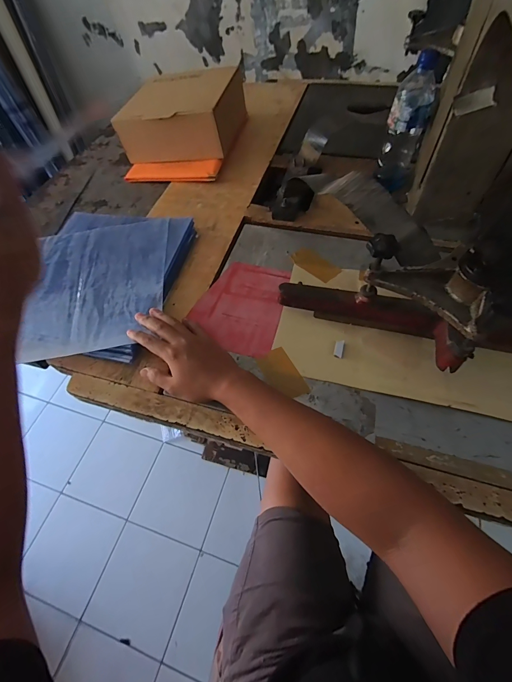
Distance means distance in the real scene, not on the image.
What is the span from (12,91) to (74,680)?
2372mm

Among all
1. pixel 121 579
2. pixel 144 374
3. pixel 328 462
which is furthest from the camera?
pixel 121 579

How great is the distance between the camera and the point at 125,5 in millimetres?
1443

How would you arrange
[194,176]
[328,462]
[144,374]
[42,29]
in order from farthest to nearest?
1. [42,29]
2. [194,176]
3. [144,374]
4. [328,462]

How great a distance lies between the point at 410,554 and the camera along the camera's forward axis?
27.9 centimetres

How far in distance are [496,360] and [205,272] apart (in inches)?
19.14

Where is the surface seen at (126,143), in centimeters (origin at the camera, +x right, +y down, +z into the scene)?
(-31.4, -48.0, 77.0)

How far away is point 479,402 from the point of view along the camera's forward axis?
423 millimetres

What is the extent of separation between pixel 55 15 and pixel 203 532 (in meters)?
2.40

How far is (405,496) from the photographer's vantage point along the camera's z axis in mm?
303

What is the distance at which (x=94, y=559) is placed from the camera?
1137mm

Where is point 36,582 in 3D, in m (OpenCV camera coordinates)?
(-0.738, 0.812, 1.062)

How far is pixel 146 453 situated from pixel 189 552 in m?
0.41

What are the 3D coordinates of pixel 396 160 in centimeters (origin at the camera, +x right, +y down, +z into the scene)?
(30.0, -38.3, 67.3)

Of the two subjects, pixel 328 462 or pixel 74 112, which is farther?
pixel 74 112

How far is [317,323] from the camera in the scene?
0.51 m

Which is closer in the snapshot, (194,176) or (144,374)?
(144,374)

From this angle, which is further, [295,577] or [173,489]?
[173,489]

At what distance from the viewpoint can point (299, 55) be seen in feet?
4.50

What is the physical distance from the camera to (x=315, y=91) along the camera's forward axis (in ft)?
3.11

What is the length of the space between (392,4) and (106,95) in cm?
142.3

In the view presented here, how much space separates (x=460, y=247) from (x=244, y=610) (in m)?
0.64

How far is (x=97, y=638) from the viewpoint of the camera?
102.5 centimetres
